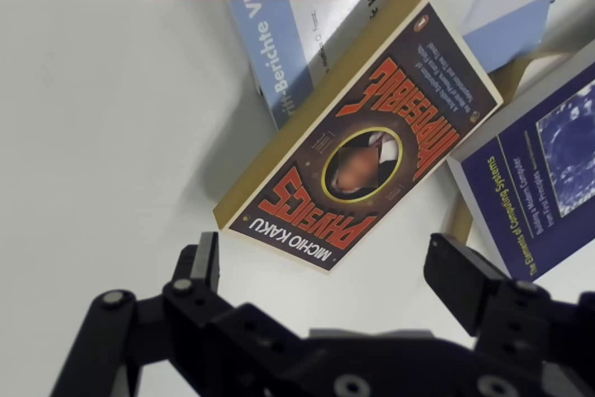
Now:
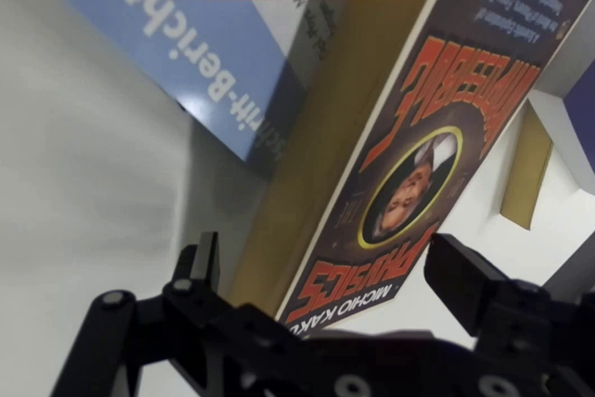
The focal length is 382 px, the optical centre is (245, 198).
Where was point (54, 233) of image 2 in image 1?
[177, 133]
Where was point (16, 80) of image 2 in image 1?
[199, 56]
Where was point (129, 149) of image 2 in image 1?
[227, 106]
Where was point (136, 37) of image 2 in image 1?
[256, 51]
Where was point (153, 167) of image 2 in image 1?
[234, 120]
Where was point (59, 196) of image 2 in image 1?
[189, 115]
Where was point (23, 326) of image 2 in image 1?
[137, 178]
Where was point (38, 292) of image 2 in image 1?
[154, 162]
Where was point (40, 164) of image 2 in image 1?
[189, 95]
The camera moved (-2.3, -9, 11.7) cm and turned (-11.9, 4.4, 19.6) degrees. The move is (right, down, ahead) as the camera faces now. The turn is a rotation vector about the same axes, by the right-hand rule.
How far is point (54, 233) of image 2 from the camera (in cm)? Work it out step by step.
Match in image 1: (177, 133)
Lens distortion: small
With the camera's turn undone = (177, 133) rotated by (11.9, -4.4, -19.6) degrees = (109, 81)
Disparity in y = 81 − 233 = -152 px
Pixels from centre = 81 − 198 = -117 px
Depth = (focal length × move down − pixels from centre × move ahead) / disparity = (382 × (-9) − (-117) × 11.7) / (-152) = (-3438 − (-1368.9)) / (-152) = -2069.1 / (-152) = 13.6 cm
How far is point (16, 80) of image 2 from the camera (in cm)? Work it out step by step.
Match in image 1: (199, 56)
Lens distortion: small
With the camera's turn undone = (199, 56) rotated by (11.9, -4.4, -19.6) degrees = (98, -12)
Disparity in y = -12 − 80 = -92 px
Pixels from centre = -12 − 198 = -210 px
Depth = (focal length × move down − pixels from centre × move ahead) / disparity = (382 × (-9) − (-210) × 11.7) / (-92) = (-3438 − (-2457)) / (-92) = -981 / (-92) = 10.7 cm
